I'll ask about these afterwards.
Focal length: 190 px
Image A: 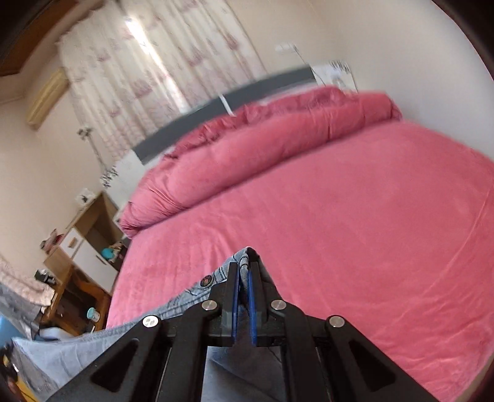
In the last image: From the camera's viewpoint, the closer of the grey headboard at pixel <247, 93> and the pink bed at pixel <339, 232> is the pink bed.
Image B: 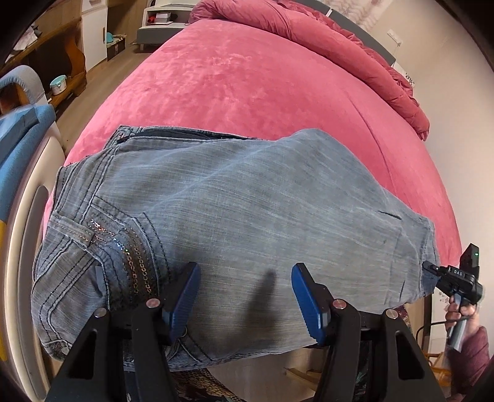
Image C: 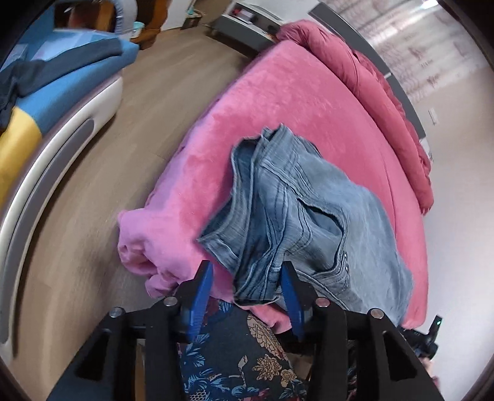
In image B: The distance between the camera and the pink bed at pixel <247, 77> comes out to 29 centimetres.
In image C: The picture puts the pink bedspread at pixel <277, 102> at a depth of 30 centimetres.
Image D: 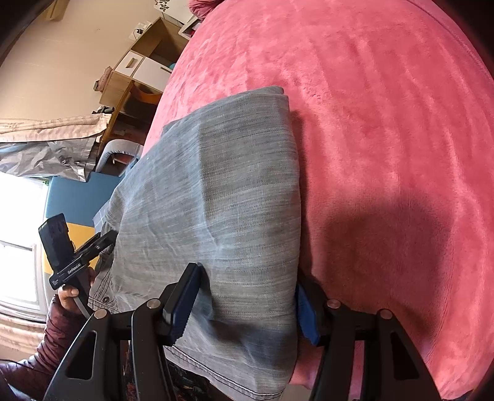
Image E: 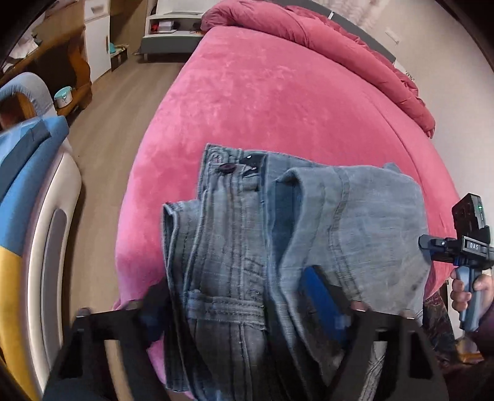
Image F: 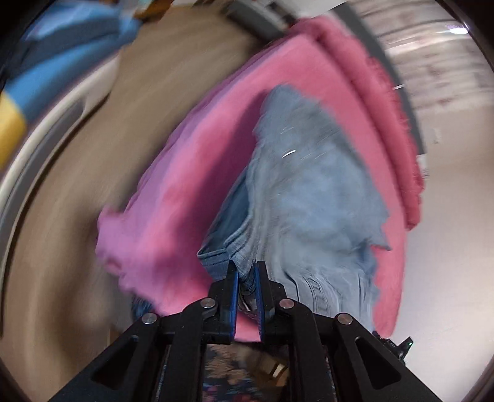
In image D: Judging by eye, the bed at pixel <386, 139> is 8 centimetres from the camera.
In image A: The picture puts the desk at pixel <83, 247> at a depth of 116 centimetres.
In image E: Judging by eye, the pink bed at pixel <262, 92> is 25 centimetres from the camera.
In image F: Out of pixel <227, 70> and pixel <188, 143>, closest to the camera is pixel <188, 143>.
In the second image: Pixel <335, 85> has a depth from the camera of 43 centimetres.
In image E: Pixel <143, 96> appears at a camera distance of 81 centimetres.
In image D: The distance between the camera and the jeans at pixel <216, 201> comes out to 10 centimetres.
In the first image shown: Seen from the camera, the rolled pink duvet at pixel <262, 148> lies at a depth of 77 centimetres.
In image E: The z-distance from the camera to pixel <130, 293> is 11 centimetres.
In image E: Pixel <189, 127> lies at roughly 19 centimetres from the camera.
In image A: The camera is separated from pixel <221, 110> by 146 centimetres.
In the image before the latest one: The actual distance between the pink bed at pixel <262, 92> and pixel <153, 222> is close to 25 centimetres.
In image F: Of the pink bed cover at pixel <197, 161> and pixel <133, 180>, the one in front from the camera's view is the pink bed cover at pixel <197, 161>.
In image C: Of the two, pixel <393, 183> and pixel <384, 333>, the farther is pixel <393, 183>.
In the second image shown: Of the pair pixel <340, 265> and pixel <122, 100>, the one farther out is pixel <122, 100>.
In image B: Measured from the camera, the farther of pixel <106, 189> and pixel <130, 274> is pixel <106, 189>.
